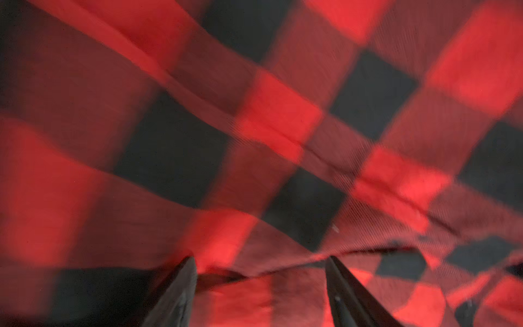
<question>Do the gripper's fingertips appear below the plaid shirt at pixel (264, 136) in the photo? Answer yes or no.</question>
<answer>Yes.</answer>
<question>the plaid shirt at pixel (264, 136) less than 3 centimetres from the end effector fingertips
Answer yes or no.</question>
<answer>No.</answer>
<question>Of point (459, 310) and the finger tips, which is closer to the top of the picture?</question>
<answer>The finger tips.</answer>
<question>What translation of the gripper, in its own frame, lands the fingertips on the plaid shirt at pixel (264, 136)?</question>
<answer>Right by 0.3 centimetres, up by 5.5 centimetres, forward by 3.4 centimetres.</answer>
